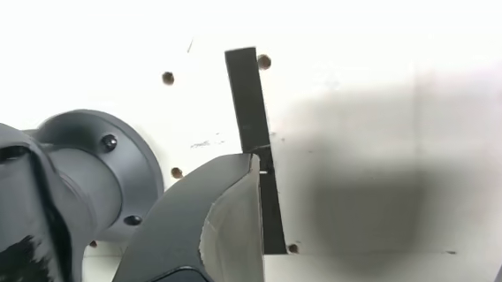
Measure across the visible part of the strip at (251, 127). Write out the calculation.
True size ≈ 14.8 cm
Edges: (239, 49), (271, 253)
Size in pixels = √((271 − 239)² + (253 − 49)²) = 206 px
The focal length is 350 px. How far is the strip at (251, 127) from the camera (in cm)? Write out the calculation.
Depth = focal length × true size / size in pixels = 350 × 14.8 / 206 = 25.1 cm
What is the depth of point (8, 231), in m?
0.162
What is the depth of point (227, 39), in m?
0.208
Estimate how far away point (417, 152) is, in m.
0.215
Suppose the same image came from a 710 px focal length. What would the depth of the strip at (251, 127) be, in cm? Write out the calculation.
Depth = focal length × true size / size in pixels = 710 × 14.8 / 206 = 51.0 cm
